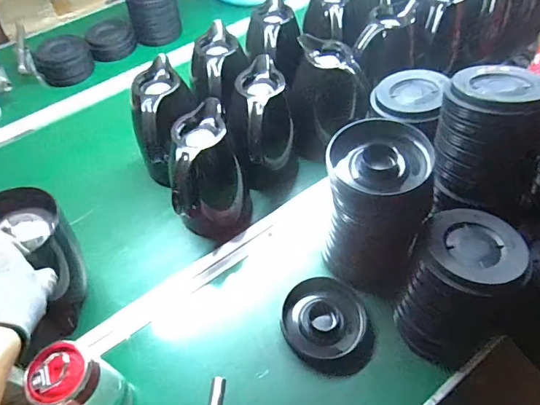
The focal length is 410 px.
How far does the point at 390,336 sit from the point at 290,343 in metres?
0.144

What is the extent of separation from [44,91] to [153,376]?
809 millimetres

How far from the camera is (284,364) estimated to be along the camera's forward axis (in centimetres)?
57.5

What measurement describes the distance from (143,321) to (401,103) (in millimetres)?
511

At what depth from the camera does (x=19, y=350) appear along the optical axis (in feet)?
1.225

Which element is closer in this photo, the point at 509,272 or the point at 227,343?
the point at 509,272

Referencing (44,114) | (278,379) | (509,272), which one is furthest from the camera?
(44,114)

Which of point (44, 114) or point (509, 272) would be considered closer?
point (509, 272)

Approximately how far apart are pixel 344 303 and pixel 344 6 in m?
0.548

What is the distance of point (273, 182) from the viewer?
75.5 centimetres

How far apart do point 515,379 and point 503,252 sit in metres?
0.274

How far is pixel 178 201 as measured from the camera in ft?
1.872

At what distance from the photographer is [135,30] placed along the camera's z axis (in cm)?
105.1

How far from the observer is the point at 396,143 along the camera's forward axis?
20.39 inches

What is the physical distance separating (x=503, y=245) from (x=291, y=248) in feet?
1.003

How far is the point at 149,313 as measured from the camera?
24.73 inches

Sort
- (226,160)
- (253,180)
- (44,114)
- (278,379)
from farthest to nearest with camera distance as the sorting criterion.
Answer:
(44,114) > (253,180) > (226,160) > (278,379)

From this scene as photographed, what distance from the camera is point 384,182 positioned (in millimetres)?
498

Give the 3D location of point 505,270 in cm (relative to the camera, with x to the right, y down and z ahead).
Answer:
(26.0, 7.5, 45.8)

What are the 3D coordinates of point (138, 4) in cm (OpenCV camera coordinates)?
(-33.4, -50.4, 102.6)

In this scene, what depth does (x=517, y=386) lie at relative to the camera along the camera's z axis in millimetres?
626

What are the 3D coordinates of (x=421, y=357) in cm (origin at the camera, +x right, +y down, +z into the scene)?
(21.1, 21.6, 57.4)

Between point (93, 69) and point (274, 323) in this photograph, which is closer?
point (274, 323)
